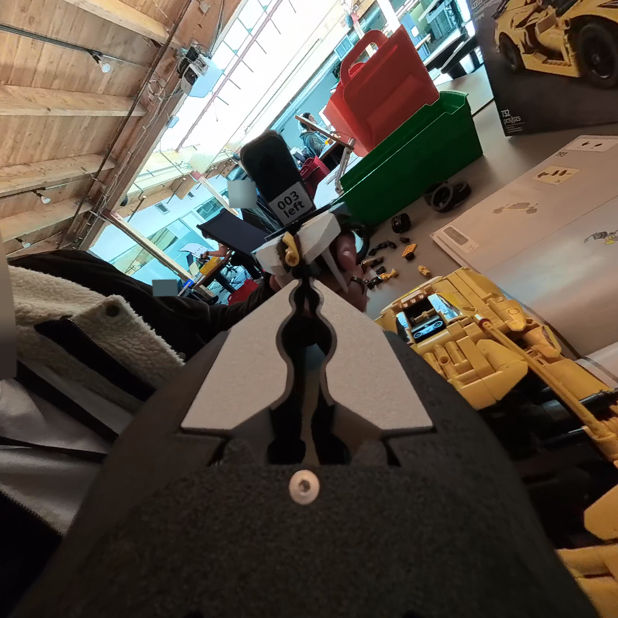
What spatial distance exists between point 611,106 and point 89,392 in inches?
25.99

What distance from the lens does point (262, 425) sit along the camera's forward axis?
0.067 metres

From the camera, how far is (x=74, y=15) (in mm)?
2734

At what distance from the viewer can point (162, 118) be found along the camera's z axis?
13.622ft

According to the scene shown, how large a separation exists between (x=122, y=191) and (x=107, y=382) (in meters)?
5.953

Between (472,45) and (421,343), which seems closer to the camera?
(421,343)

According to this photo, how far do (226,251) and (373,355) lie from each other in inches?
154.62

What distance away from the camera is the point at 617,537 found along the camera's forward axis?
0.316ft

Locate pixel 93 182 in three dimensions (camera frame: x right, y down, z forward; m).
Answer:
(-3.878, -2.271, 4.674)

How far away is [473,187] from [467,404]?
0.463m

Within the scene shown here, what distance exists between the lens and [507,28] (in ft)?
1.084

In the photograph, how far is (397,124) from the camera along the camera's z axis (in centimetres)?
91.4

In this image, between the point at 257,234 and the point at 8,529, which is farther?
the point at 257,234

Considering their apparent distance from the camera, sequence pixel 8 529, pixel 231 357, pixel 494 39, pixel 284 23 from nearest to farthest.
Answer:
1. pixel 231 357
2. pixel 8 529
3. pixel 494 39
4. pixel 284 23

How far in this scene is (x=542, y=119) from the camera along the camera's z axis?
1.197 feet

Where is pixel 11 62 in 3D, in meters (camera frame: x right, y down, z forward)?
(-3.033, -2.515, 2.643)

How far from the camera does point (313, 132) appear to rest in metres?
3.435
